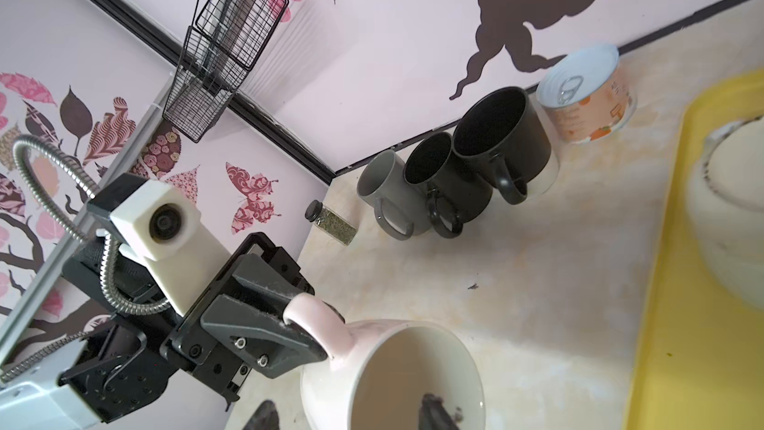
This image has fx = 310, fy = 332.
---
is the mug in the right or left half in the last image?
right
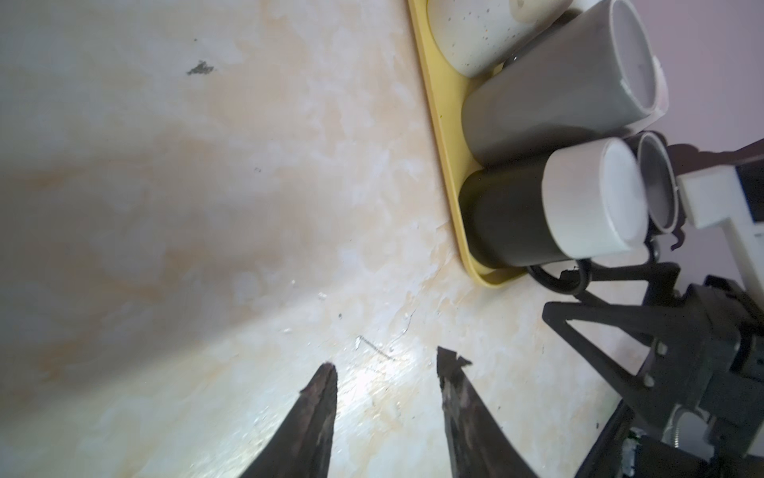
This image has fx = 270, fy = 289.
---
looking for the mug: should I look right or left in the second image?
right
